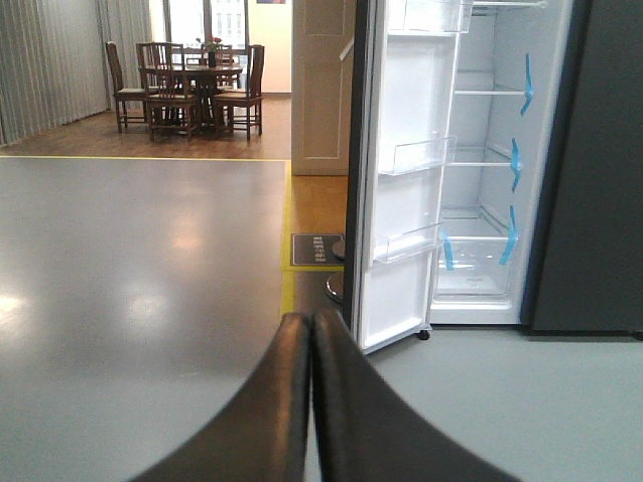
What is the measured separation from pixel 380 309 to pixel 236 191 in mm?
2261

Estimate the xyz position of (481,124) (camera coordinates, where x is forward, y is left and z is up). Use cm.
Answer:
(211.0, -67.3, 49.5)

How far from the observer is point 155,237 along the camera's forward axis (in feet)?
9.05

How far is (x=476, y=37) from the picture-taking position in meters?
2.01

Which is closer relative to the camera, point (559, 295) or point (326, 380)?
point (326, 380)

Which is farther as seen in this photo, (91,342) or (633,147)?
(91,342)

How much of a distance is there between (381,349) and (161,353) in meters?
0.76

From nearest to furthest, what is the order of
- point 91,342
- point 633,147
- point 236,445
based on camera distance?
1. point 236,445
2. point 633,147
3. point 91,342

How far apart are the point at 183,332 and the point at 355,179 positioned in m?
0.91

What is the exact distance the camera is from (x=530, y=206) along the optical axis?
1768 mm

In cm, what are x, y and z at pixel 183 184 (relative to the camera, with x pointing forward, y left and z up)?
(382.1, 106.5, 43.7)

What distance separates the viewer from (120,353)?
172.4cm

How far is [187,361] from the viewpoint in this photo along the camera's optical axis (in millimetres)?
1686

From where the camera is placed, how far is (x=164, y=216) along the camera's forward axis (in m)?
3.10

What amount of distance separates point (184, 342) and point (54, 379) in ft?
1.36

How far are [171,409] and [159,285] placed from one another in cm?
84.5

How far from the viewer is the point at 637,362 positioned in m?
1.73

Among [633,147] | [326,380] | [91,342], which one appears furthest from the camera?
[91,342]

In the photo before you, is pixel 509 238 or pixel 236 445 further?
pixel 509 238

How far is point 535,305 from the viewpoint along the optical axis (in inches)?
71.78

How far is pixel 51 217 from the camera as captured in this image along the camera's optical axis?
3.05 metres

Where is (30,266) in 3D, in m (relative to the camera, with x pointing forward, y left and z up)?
(2.386, 1.395, -0.120)

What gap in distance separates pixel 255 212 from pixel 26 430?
1981 mm
